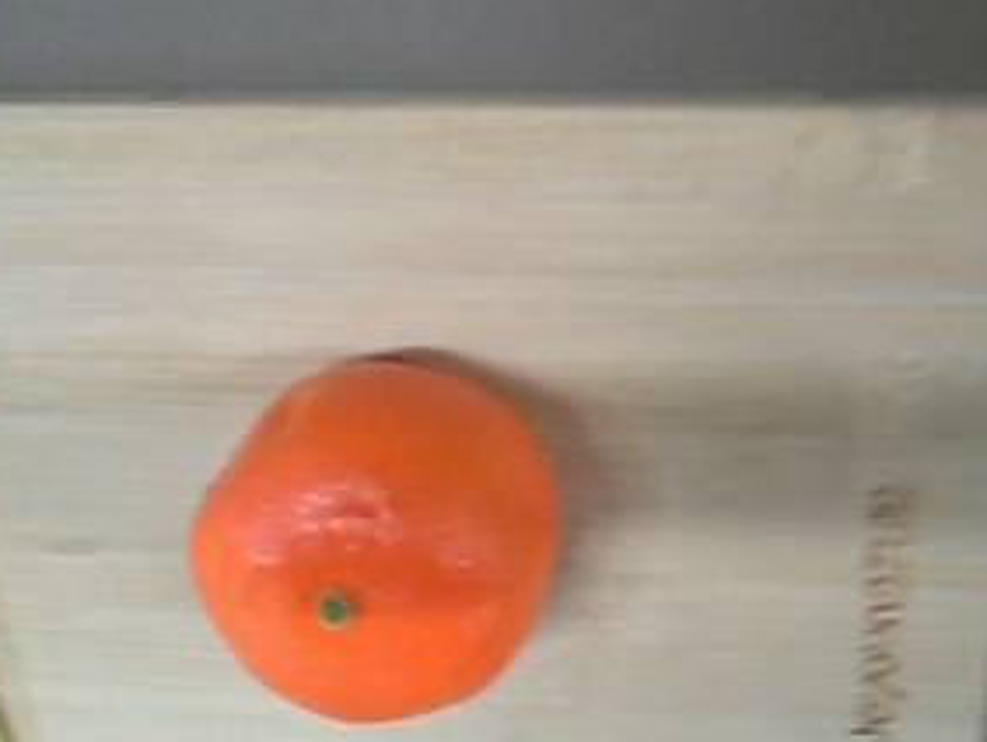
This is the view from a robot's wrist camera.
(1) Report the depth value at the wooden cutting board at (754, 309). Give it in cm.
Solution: 29.2 cm
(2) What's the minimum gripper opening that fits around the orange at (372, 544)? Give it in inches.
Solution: 2.7 in
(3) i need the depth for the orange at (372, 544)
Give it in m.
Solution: 0.260 m
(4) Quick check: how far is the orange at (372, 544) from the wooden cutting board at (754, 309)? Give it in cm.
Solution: 9.6 cm
